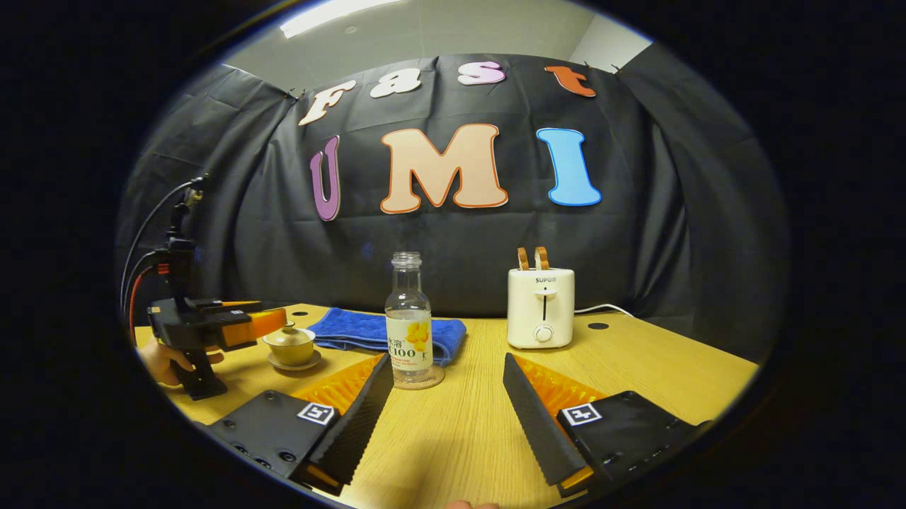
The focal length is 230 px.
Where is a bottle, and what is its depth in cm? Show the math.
Pixel: (407, 308)
Edge pixels: (385, 320), (430, 318)
Apparent size = √((430 − 385)² + (320 − 318)²) = 45 px
Actual size ≈ 5.9 cm
Distance = focal length × actual size / apparent size = 230 × 5.9 / 45 = 30.2 cm
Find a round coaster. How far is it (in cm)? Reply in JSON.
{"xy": [435, 379], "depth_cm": 28.4}
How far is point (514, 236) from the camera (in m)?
0.599
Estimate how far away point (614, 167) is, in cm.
52.5
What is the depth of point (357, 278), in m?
0.707
